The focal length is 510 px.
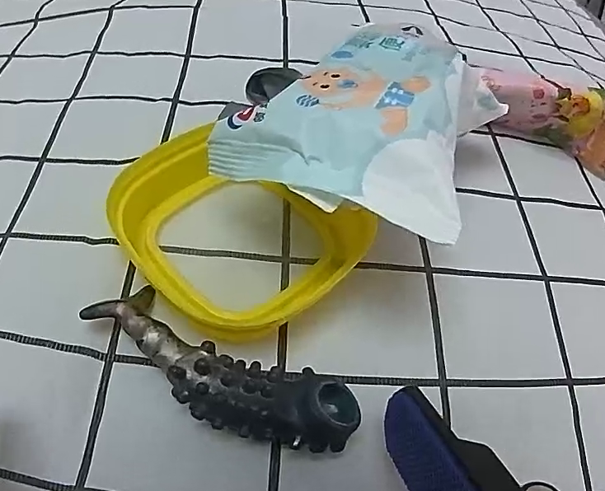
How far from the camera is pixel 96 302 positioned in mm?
138

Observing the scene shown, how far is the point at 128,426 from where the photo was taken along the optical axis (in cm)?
11.7

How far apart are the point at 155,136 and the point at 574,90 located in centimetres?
17.9

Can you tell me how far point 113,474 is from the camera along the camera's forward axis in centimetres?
10.9

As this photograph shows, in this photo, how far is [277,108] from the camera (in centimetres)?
12.9

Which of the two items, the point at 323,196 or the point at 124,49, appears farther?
the point at 124,49

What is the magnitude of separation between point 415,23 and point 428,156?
0.196 m

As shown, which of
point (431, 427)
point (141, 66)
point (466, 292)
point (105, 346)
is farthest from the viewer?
point (141, 66)

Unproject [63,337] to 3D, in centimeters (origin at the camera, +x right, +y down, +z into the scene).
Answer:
(-6.7, 2.6, 12.9)

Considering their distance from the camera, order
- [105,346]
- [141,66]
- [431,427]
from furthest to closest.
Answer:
[141,66], [105,346], [431,427]

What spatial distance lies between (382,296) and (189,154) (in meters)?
0.077

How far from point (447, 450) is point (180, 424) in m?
0.067

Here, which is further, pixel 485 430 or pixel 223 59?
pixel 223 59

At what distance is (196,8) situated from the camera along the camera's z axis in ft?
0.852

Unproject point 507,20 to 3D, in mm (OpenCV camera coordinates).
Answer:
(150, -152, 307)

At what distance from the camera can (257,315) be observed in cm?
13.8

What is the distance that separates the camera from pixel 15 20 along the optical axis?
242 millimetres

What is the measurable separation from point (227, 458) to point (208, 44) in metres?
0.194

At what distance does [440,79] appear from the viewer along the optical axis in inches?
5.33

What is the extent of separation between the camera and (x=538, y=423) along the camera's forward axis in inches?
5.23

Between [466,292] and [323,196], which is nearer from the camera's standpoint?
[323,196]

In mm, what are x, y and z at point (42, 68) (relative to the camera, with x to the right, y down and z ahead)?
(-123, -88, 211)

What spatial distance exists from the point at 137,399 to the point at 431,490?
0.252ft
